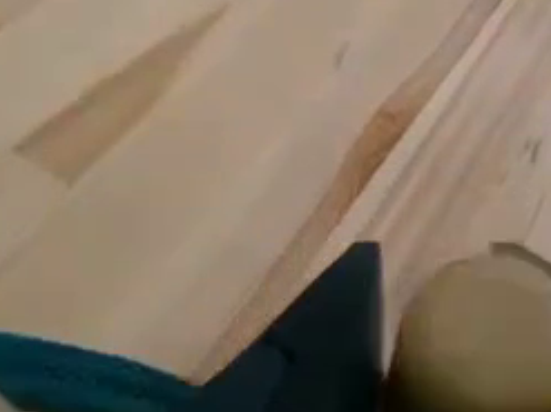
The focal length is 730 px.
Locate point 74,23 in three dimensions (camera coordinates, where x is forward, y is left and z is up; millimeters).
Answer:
(334, 89, 83)

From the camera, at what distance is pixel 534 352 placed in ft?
0.23

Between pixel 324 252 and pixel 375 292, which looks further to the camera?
pixel 324 252

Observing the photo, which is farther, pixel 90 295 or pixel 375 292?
pixel 90 295

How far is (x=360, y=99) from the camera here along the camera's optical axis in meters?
0.31

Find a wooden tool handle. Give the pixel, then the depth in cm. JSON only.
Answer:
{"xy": [487, 346], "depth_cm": 7.1}

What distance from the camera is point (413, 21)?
0.33 m

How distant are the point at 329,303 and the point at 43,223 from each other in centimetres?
22.1

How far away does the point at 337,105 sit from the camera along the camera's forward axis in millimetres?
309

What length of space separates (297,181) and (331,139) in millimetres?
25

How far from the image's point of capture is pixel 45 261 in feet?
0.91

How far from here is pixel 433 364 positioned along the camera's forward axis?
73 mm

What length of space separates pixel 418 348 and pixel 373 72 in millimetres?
257

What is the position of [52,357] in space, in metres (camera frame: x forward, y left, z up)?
(0.248, 0.070, -0.048)

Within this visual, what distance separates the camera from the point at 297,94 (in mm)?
312

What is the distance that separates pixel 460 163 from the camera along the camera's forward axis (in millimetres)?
293

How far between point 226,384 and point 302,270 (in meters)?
0.21

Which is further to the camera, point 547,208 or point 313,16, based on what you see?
point 313,16
